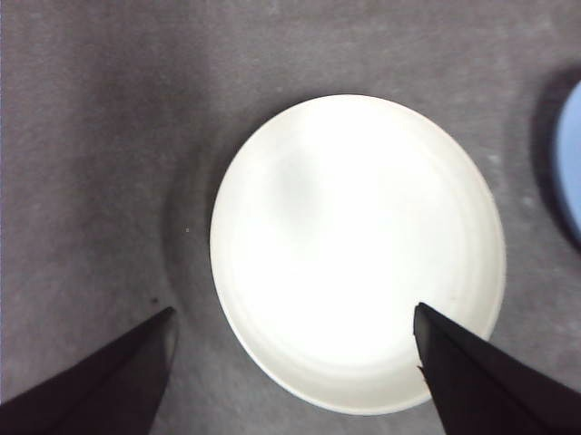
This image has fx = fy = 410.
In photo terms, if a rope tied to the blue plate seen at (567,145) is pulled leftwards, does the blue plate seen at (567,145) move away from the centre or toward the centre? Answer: Toward the centre
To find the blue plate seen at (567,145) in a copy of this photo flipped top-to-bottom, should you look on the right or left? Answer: Right
